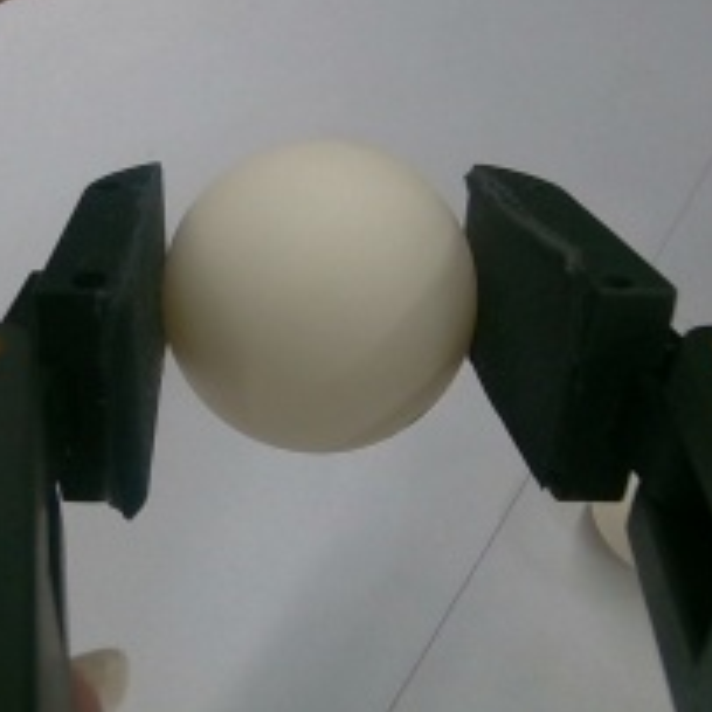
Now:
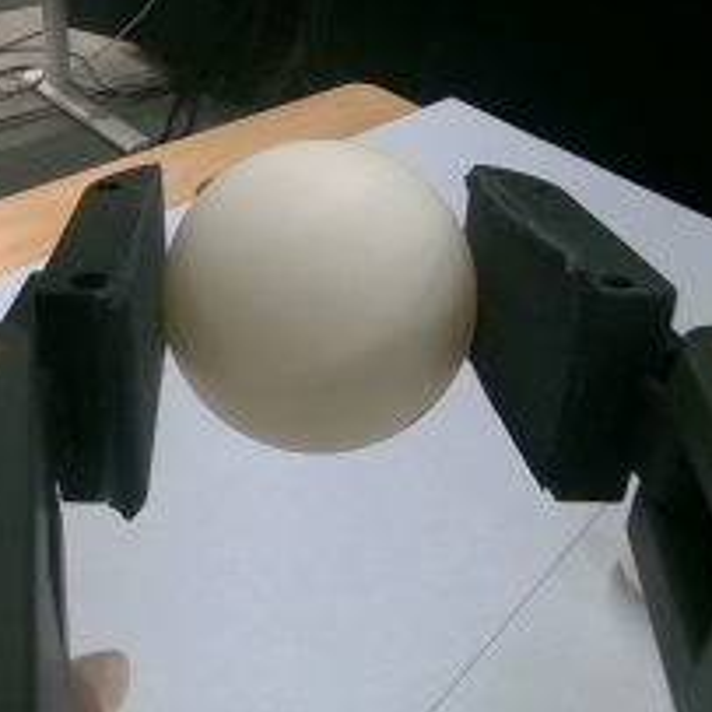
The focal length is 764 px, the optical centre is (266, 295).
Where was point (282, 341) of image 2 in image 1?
moved
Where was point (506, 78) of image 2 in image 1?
out of view
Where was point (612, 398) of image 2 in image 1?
on the gripper
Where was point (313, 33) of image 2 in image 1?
out of view
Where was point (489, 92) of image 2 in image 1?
out of view
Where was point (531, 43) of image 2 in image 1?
out of view
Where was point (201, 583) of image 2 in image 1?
out of view
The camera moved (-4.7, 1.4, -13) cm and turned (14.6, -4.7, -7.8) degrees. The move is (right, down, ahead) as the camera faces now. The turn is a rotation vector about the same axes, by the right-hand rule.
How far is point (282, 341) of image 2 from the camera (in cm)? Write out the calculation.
Same point in image 1: it moved, so can't triangulate
Depth ≈ 9.5 cm
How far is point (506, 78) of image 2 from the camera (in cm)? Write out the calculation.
Same point in image 1: out of view, so can't triangulate
Depth ≈ 144.8 cm
